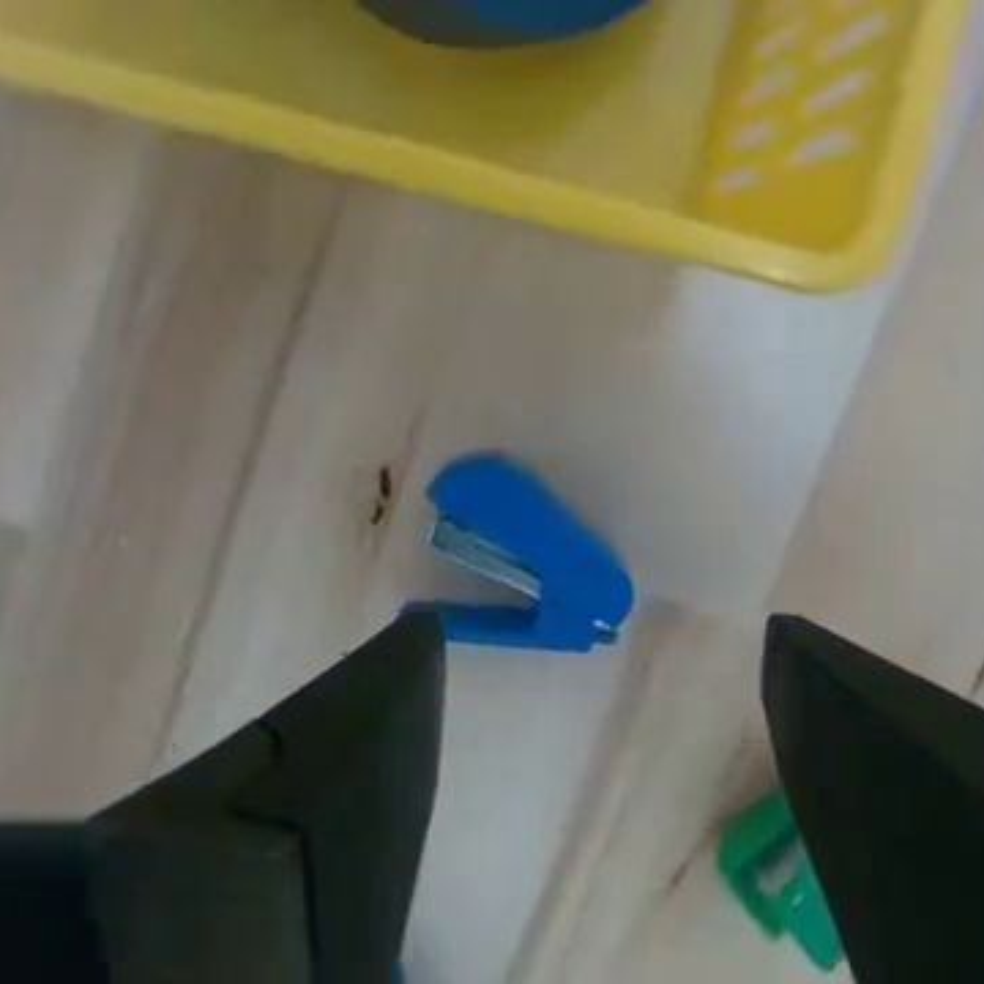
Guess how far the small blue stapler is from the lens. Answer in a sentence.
The depth is 14.7 cm.
